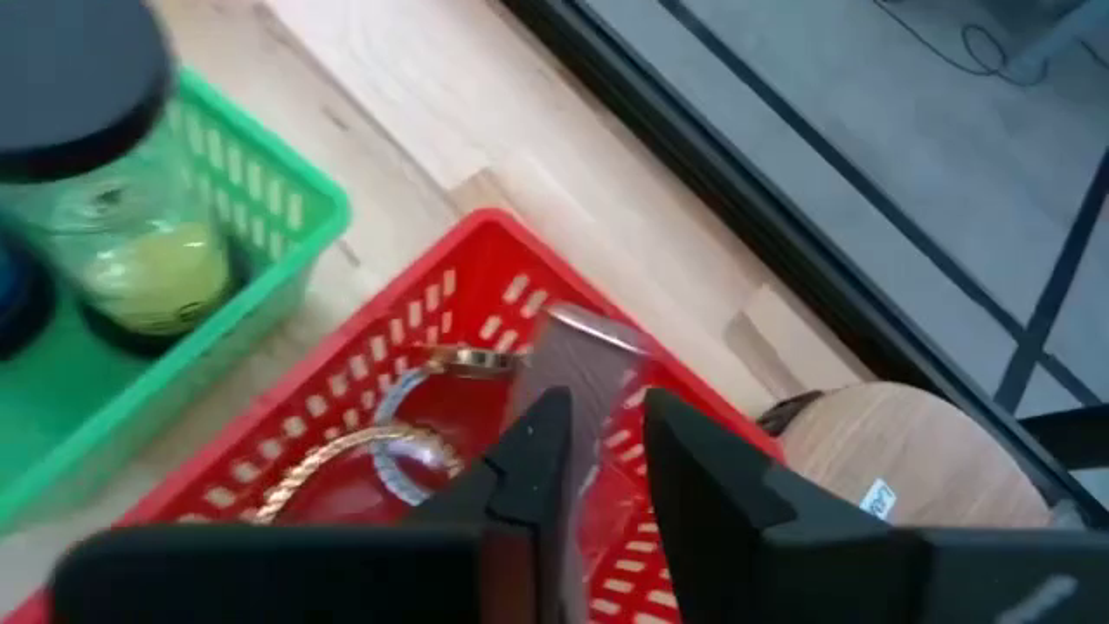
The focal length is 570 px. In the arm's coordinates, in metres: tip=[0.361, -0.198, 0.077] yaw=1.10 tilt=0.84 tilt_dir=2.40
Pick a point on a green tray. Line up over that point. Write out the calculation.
Green tray: at (274, 196)
Where the gripper would land: (507, 482)
Offset right in the image: about -0.079 m
Offset up in the image: about 0.067 m
Image right, in the arm's axes = (cos(yaw), sin(yaw)) = (cos(1.10), sin(1.10)) = (0.454, 0.891)
Image up, in the arm's axes = (-sin(yaw), cos(yaw)) = (-0.891, 0.454)
Move = offset right * image right + offset up * image up = -0.079 * (0.454, 0.891) + 0.067 * (-0.891, 0.454) = (-0.096, -0.040) m
Target = tip + move = (0.361, -0.198) + (-0.096, -0.040) = (0.265, -0.238) m
Distance to move = sqrt((-0.096)^2 + (-0.040)^2) = 0.104 m
Lined up already (within 0.02 m)? 0.104 >= 0.02, so no
